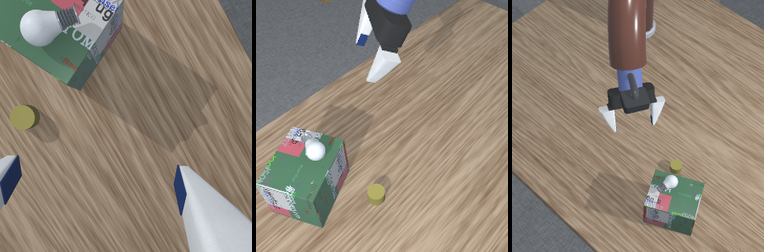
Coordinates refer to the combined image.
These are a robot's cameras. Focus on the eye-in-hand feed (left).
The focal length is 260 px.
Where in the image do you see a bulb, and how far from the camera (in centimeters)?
(46,25), 21.7 centimeters

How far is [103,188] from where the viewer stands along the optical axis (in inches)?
13.94

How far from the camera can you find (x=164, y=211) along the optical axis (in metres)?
0.359

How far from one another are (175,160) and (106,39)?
0.586 feet

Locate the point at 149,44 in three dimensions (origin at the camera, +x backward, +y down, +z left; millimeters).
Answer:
(-341, -105, -30)

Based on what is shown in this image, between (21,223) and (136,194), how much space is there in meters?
0.160

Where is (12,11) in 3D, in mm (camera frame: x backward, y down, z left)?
(-241, -105, 104)

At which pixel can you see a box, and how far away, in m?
(68, 46), 0.245 m

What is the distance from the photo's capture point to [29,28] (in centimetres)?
21.4

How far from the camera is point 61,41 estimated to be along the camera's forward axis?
0.244m

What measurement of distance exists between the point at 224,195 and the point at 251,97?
13.5cm

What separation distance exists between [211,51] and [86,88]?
6.62 inches

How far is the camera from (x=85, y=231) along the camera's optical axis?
35.8 centimetres

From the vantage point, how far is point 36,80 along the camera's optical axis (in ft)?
1.114

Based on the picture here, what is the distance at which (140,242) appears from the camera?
362mm

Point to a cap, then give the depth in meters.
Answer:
[24,117], 0.320 meters

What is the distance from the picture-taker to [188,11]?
1.113ft
